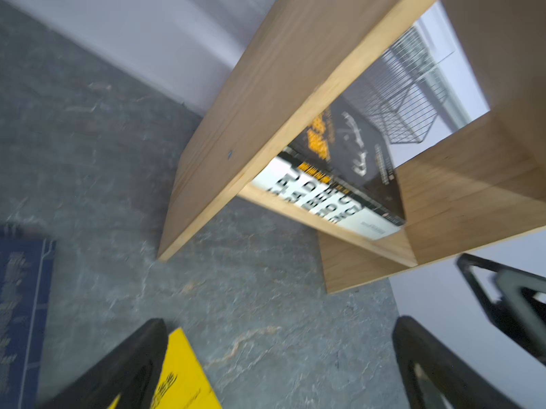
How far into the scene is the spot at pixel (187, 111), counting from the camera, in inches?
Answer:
About 20.2 inches
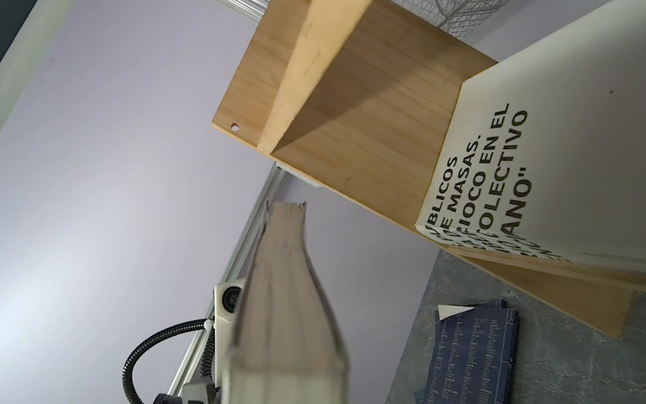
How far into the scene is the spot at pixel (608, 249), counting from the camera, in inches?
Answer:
About 8.1 inches
